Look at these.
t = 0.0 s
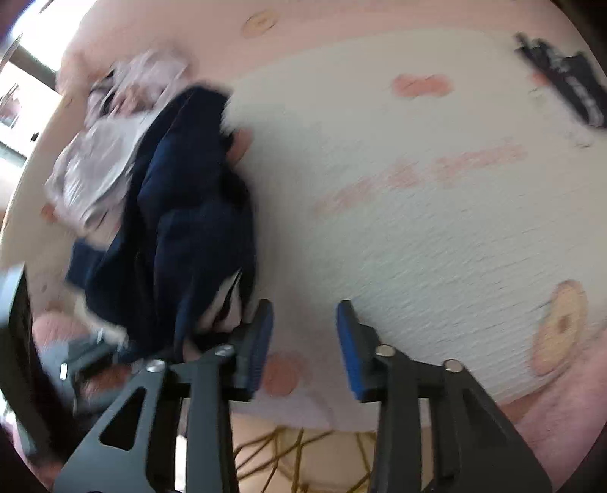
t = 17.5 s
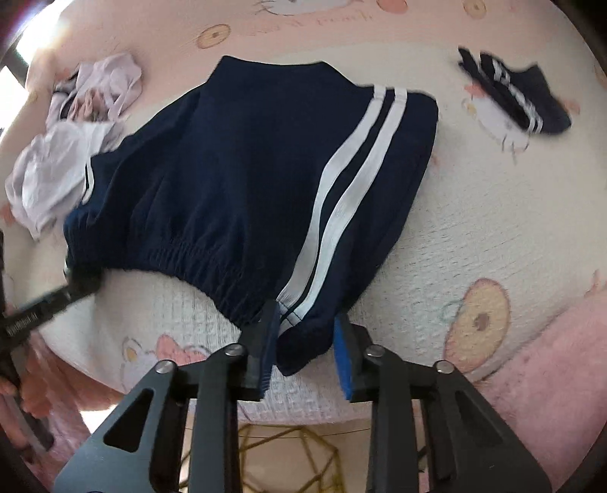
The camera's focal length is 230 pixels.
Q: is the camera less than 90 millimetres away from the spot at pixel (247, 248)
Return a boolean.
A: False
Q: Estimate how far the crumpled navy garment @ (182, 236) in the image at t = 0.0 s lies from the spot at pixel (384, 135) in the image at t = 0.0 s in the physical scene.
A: 136 millimetres
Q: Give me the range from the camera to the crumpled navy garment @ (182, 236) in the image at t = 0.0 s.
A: 109 millimetres
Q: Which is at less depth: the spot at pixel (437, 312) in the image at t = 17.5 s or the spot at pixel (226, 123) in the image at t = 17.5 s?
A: The spot at pixel (437, 312) in the image at t = 17.5 s
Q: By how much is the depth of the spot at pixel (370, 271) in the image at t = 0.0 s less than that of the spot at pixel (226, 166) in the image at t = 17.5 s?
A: 32 millimetres
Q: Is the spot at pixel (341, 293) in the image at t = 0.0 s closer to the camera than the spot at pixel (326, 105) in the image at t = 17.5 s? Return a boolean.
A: True
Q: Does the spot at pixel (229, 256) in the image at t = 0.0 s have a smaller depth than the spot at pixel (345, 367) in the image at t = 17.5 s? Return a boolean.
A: False
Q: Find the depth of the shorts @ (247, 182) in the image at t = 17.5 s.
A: 140 millimetres
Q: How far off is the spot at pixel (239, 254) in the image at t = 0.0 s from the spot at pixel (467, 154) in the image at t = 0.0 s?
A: 150 millimetres
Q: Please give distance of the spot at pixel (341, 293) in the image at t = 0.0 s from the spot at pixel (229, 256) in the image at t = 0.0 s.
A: 62 millimetres
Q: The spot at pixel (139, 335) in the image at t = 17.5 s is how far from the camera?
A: 145 millimetres
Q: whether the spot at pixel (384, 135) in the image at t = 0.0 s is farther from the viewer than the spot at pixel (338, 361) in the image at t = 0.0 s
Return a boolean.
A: True
